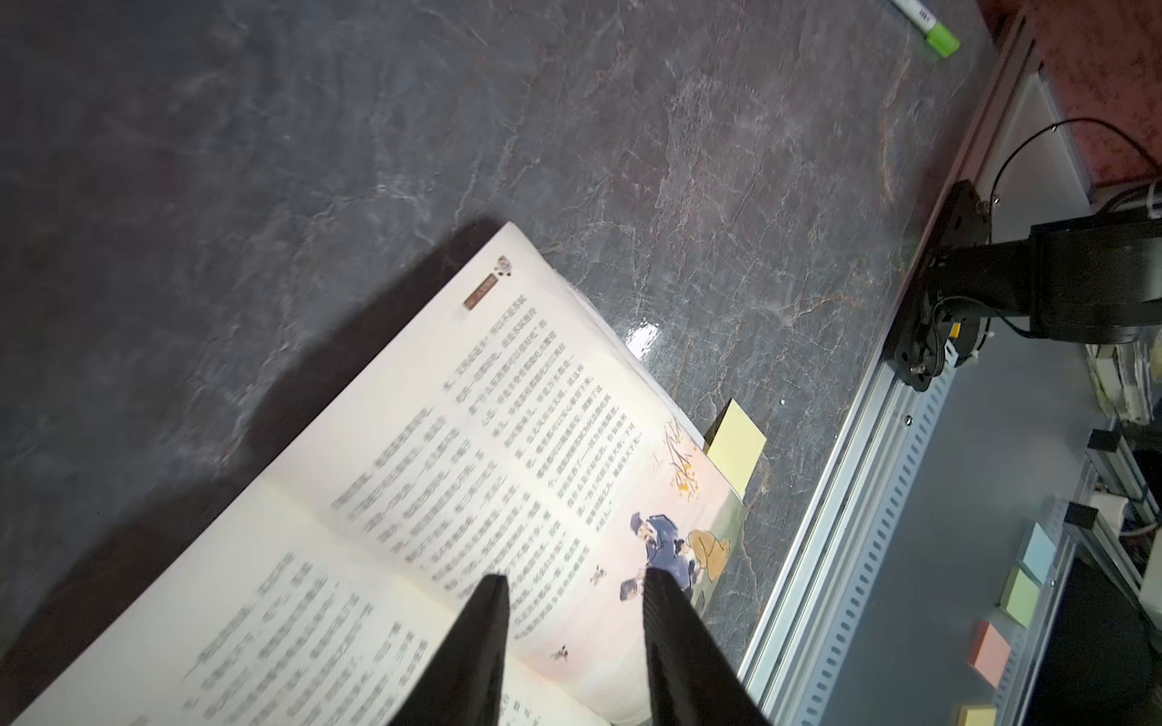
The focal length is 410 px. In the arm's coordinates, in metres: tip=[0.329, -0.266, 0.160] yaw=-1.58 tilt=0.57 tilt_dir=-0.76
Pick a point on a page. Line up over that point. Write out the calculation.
Page: at (490, 455)
Where the gripper would land: (481, 453)
Error right in the picture ~ 0.005 m
Error up in the picture ~ -0.001 m
Picture right, in the arm's axes = (cos(yaw), sin(yaw)) = (cos(-1.58), sin(-1.58)) = (-0.009, -1.000)
Picture up, in the arm's axes = (-sin(yaw), cos(yaw)) = (1.000, -0.009)
Move = error right * picture right + error up * picture up = 0.005 * (-0.009, -1.000) + (-0.001) * (1.000, -0.009) = (-0.001, -0.005) m
New position = tip + move = (0.329, -0.266) + (-0.001, -0.005) = (0.328, -0.271) m
Distance to move = sqrt((-0.001)**2 + (-0.005)**2) = 0.005 m
Lined up before moving (within 0.02 m)? 0.005 < 0.02, so yes
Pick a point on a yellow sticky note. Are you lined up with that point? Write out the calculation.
Yellow sticky note: at (736, 447)
Where the gripper would land: (481, 453)
Error right in the picture ~ 0.197 m
Error up in the picture ~ -0.026 m
Picture right, in the arm's axes = (cos(yaw), sin(yaw)) = (cos(-1.58), sin(-1.58)) = (-0.009, -1.000)
Picture up, in the arm's axes = (-sin(yaw), cos(yaw)) = (1.000, -0.009)
Move = error right * picture right + error up * picture up = 0.197 * (-0.009, -1.000) + (-0.026) * (1.000, -0.009) = (-0.028, -0.197) m
New position = tip + move = (0.329, -0.266) + (-0.028, -0.197) = (0.301, -0.463) m
Distance to move = sqrt((-0.028)**2 + (-0.197)**2) = 0.199 m
Lined up (within 0.02 m)? 0.199 >= 0.02, so no
